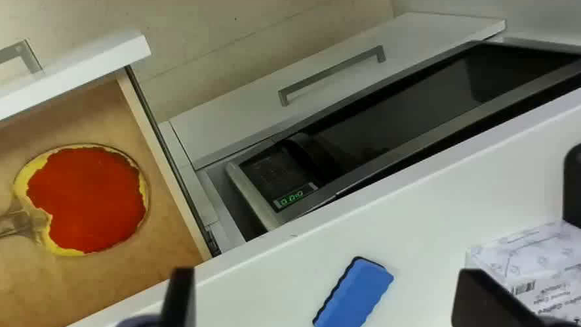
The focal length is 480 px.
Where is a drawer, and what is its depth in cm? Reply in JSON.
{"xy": [254, 111], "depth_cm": 104.2}
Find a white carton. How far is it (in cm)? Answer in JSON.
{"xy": [545, 262], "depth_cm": 56.7}
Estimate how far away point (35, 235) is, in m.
0.626
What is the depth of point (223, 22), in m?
1.318
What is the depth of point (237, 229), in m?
0.706
